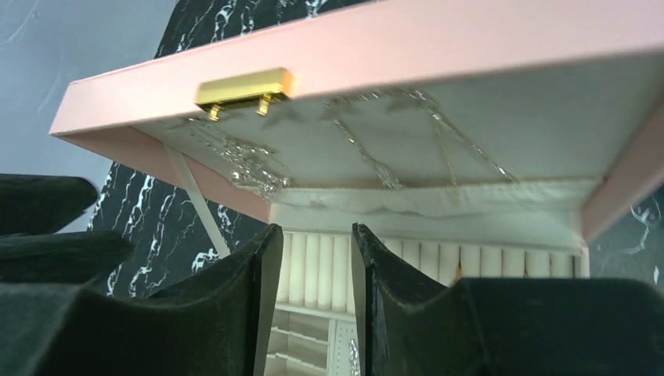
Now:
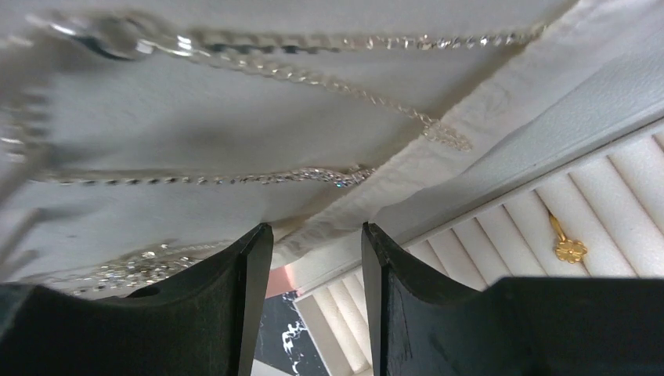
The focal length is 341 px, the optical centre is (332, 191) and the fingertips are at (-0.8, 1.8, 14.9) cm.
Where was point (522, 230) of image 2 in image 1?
[440, 262]
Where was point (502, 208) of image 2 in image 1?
[437, 246]
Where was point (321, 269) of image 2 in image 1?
[299, 221]
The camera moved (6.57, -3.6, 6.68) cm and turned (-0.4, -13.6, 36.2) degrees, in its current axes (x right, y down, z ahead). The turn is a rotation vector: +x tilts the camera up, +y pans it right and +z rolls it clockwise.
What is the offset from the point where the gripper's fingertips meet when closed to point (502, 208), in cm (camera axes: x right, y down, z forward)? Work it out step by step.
Match in image 1: (437, 246)
Lens distortion: small
Corrected for the turn = (437, 246) rotated by (0.4, 13.6, -36.2) degrees = (543, 142)
Parallax in y = 142 − 208 = -66 px
Pixels from centre = 142 − 191 = -49 px
Depth = (focal length × move down − pixels from centre × move ahead) ÷ parallax = (341 × (-3.6) − (-49) × 6.68) ÷ (-66) = (-1227.6 − (-327.32)) ÷ (-66) = -900.28 ÷ (-66) = 13.6 cm
Right of the camera = (x − centre x) × depth ÷ focal length = (502 − 332) × 13.6 ÷ 341 = 6.8 cm
Down from the camera = (y − centre y) × depth ÷ focal length = (208 − 191) × 13.6 ÷ 341 = 0.7 cm
Offset = (right, down, depth) − fingertips = (6.8, 0.7, 13.6) − (-0.8, 1.8, 14.9) = (7.6, -1.1, -1.3) cm
Between the fingers? no
